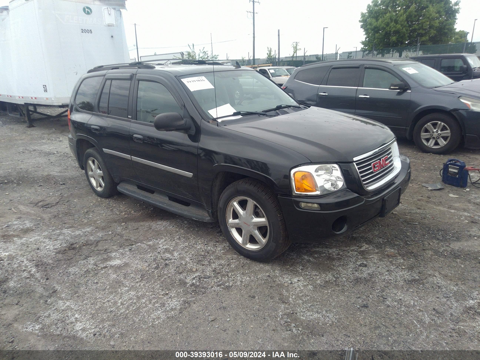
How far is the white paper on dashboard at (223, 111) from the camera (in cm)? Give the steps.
Edge pixels: (208, 111), (236, 110)
True size ~ 29.7 cm
Size in pixels = sqrt((236 - 208)**2 + (111 - 110)**2) = 28 px
Focal length ~ 360 px
Distance = focal length * true size / size in pixels = 360 * 29.7 / 28 = 381.9 cm
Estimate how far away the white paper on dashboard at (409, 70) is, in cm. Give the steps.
Edge pixels: (402, 68), (418, 72)
True size ~ 34.0 cm
Size in pixels = sqrt((418 - 402)**2 + (72 - 68)**2) = 16 px
Distance = focal length * true size / size in pixels = 360 * 34.0 / 16 = 765.0 cm
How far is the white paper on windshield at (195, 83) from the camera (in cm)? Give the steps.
Edge pixels: (180, 79), (213, 87)
True size ~ 37.4 cm
Size in pixels = sqrt((213 - 180)**2 + (87 - 79)**2) = 34 px
Distance = focal length * true size / size in pixels = 360 * 37.4 / 34 = 396.0 cm
